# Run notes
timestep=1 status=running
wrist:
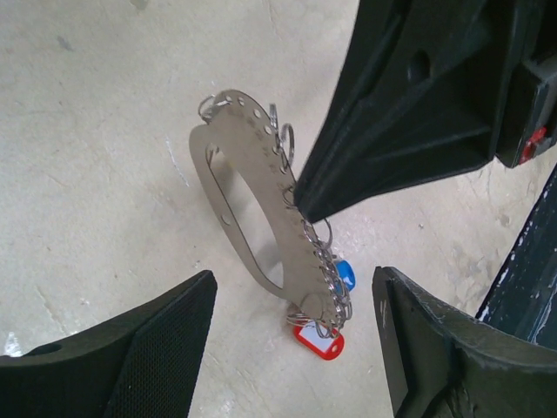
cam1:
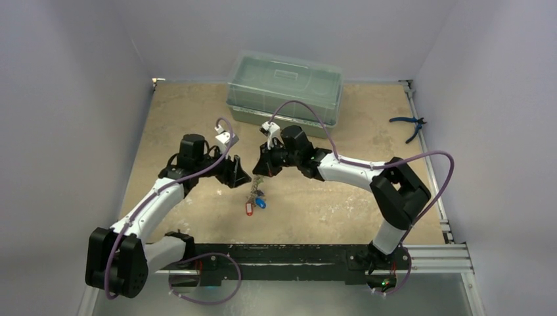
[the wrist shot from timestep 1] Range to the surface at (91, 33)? 25.5 cm
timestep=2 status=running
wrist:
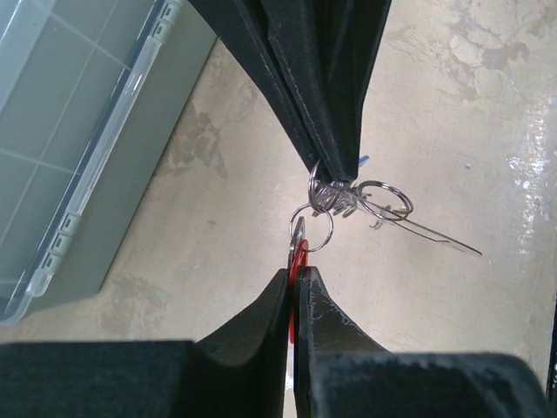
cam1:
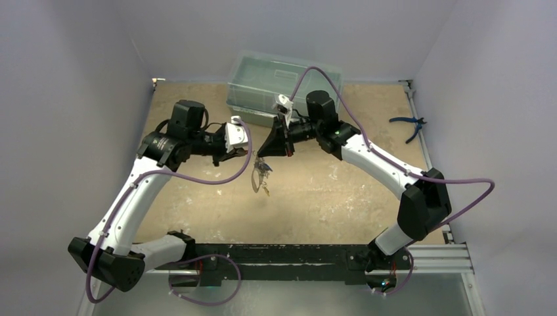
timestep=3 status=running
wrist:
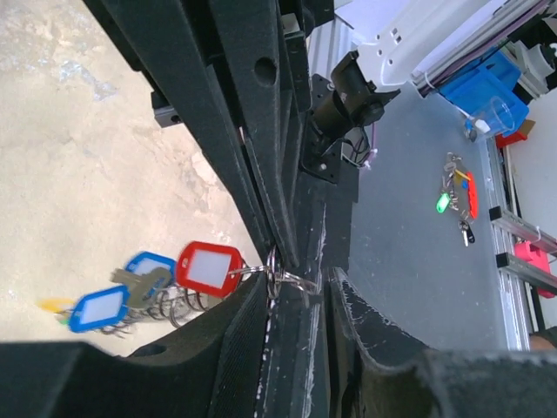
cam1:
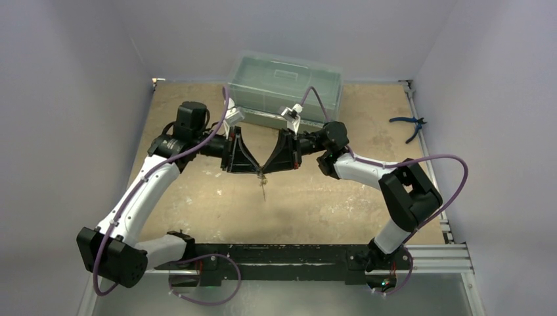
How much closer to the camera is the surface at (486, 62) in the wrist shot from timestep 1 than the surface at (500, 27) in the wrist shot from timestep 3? 50.6 cm
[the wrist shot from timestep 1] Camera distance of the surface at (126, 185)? 24.7 cm
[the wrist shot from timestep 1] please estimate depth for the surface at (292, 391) 26.0 cm
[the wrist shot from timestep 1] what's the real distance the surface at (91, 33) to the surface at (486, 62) 24.5 cm
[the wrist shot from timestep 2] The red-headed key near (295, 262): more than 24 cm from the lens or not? no
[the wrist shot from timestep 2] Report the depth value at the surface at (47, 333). 49.2 cm
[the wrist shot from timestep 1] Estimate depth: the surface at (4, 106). 23.4 cm
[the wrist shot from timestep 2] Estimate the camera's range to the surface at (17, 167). 32.8 cm
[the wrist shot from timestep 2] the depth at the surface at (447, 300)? 35.9 cm
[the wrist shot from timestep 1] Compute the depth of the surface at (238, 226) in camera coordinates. 25.8 cm
